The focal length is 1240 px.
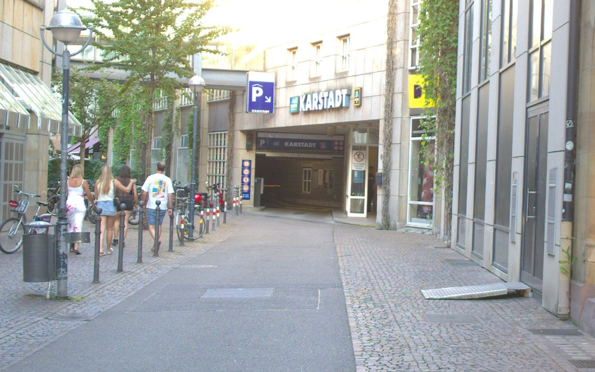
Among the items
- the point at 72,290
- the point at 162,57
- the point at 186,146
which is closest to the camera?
the point at 72,290

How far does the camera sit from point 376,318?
42.9 feet

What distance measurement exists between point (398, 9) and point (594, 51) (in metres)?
23.8

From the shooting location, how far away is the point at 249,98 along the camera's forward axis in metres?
50.5

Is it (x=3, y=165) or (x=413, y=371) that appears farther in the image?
(x=3, y=165)

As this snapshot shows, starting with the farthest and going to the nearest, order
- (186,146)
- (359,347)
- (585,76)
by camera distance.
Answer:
1. (186,146)
2. (585,76)
3. (359,347)

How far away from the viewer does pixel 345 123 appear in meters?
42.4

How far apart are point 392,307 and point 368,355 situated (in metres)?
3.64

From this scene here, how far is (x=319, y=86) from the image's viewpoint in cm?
4275

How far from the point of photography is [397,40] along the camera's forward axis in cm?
3633

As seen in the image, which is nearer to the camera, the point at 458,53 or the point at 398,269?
the point at 398,269

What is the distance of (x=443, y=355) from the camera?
1043 centimetres

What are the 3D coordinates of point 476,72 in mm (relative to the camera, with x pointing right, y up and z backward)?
(3624, 2289, -25138)

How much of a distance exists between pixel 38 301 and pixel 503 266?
7.56 metres

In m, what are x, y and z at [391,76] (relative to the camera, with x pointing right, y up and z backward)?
(2.81, 3.24, -37.08)

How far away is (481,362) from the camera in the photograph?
10068 mm

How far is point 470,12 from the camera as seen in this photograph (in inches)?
1047

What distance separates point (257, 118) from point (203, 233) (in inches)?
787

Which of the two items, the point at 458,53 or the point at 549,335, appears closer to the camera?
the point at 549,335

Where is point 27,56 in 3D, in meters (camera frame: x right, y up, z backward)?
(-6.22, 2.96, -28.57)

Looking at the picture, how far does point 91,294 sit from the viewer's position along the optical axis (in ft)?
52.3

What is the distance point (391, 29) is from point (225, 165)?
1865 cm

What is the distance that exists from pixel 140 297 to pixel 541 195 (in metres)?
5.20
